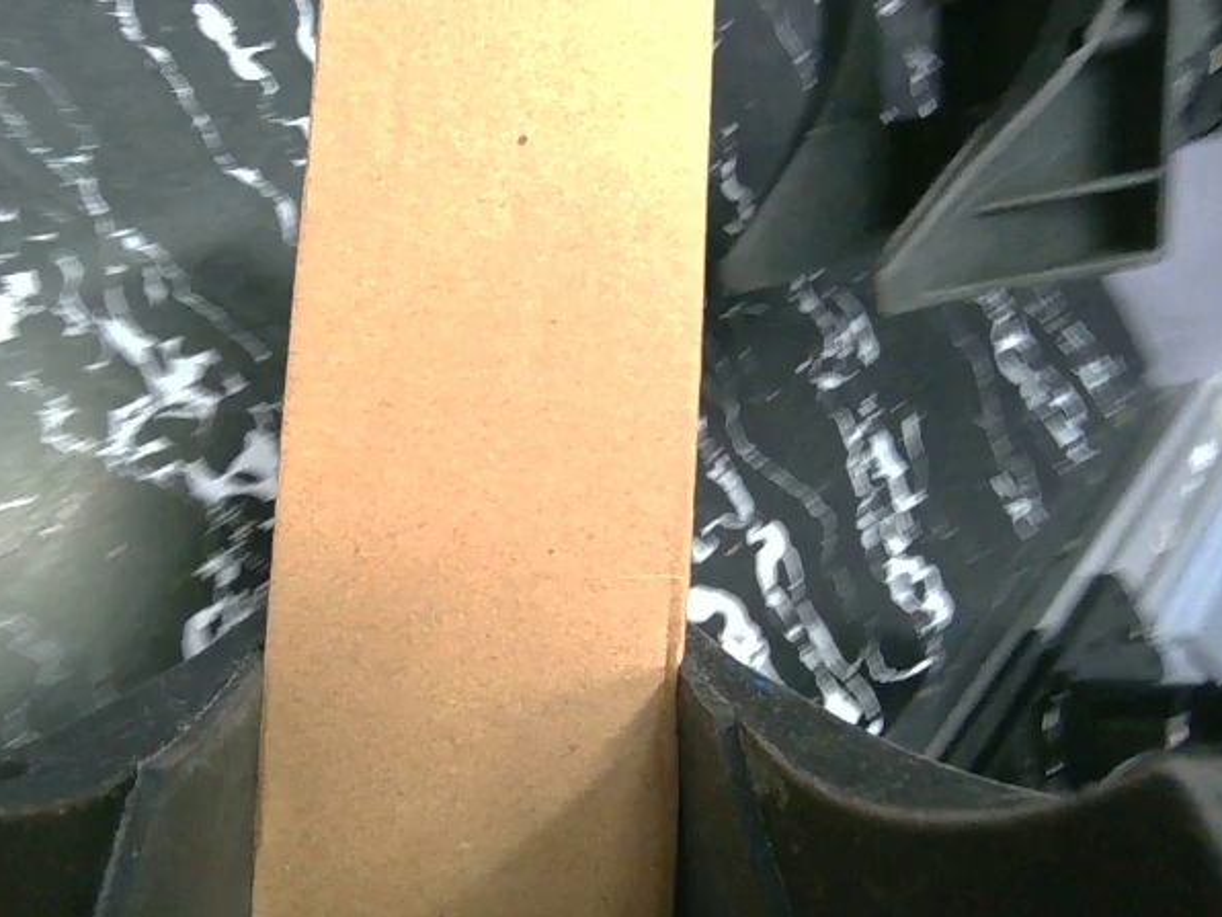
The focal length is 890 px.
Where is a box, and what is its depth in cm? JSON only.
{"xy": [474, 610], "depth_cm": 10.7}
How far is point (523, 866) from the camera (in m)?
0.104
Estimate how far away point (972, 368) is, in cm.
45.8
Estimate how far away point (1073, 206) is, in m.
0.237
